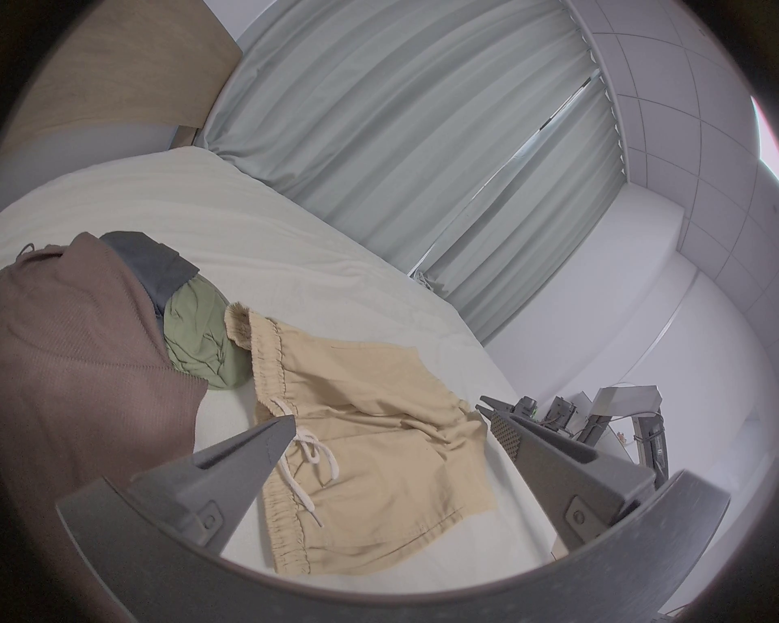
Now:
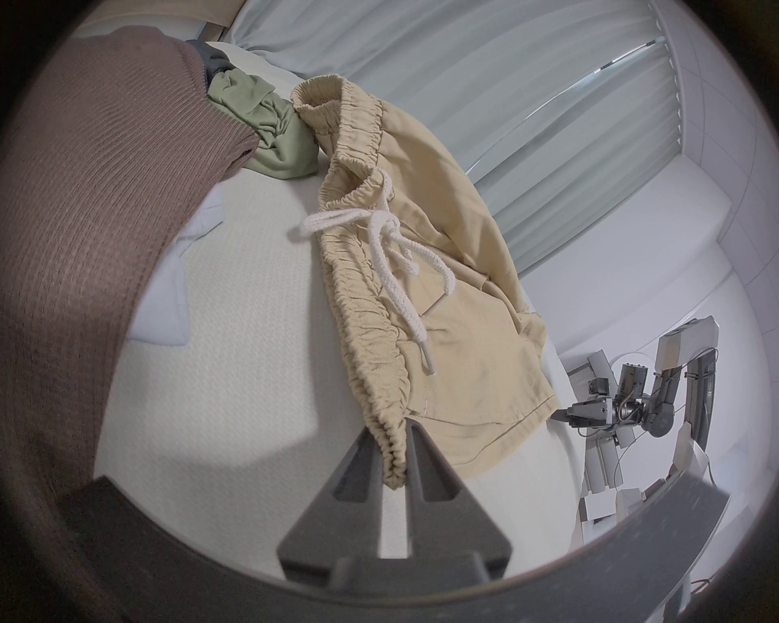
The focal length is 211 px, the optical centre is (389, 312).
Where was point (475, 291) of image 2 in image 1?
[389, 435]
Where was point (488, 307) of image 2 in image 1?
[402, 444]
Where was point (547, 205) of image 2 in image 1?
[504, 271]
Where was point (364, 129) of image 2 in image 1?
[271, 375]
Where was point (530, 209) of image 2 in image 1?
[488, 277]
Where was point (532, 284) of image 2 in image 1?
[503, 344]
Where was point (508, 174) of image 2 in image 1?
[462, 252]
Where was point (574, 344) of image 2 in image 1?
[554, 392]
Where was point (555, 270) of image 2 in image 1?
[522, 326]
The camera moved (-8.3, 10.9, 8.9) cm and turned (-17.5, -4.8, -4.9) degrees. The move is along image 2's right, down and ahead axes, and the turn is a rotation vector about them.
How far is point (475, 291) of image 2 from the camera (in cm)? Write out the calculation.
Same point in image 1: (389, 435)
Lens distortion: too large to triangulate
Estimated depth ≈ 22.2 cm
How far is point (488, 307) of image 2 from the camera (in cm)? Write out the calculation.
Same point in image 1: (402, 444)
Lens distortion: too large to triangulate
Estimated depth ≈ 22.1 cm
